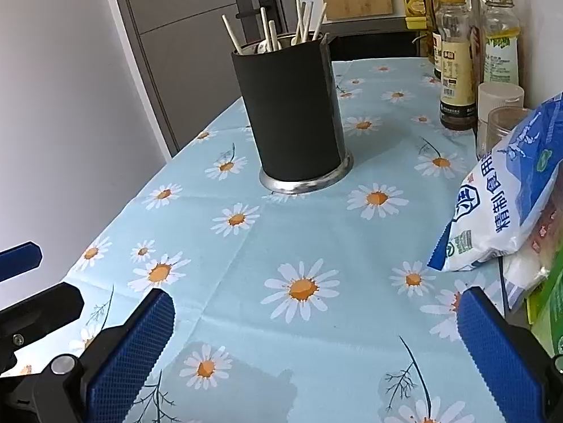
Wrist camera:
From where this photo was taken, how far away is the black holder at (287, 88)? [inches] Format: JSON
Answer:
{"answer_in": 13.5}
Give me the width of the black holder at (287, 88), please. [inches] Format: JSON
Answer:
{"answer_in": 3.9}
